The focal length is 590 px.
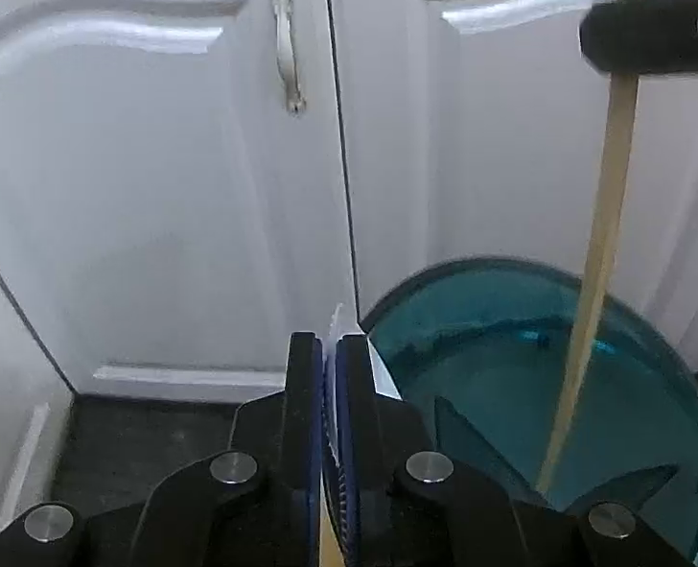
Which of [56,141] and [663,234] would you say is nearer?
[56,141]

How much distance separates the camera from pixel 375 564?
0.072 meters

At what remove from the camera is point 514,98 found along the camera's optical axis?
47.5cm

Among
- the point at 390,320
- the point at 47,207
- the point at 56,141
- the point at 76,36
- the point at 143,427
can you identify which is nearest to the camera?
the point at 390,320

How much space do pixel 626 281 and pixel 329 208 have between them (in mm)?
361

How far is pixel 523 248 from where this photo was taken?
1.988 ft

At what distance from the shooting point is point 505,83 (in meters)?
0.465

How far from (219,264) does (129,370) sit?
0.282 meters

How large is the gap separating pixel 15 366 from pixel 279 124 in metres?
0.511

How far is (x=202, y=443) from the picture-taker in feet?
2.768

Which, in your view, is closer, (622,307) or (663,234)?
(622,307)

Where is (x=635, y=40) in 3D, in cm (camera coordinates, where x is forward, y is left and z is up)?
(11.7, -6.7, 5.4)

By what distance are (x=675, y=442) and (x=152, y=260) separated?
57.1 centimetres

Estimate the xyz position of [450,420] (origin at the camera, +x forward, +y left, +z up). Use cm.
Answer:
(19.4, -3.4, -4.6)

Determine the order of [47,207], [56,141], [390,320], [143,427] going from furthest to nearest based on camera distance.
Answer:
[143,427] > [47,207] > [56,141] > [390,320]

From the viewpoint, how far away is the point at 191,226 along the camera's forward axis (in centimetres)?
59.1

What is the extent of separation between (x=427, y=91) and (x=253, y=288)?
0.987 ft

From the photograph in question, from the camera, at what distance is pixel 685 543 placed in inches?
5.64

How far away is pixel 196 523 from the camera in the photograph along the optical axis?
0.237 feet

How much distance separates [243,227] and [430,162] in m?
0.199

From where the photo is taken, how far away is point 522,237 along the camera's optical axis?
23.36 inches

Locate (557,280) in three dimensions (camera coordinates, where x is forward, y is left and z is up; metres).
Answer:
(0.178, -0.065, 0.000)

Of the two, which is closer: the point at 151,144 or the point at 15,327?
the point at 151,144
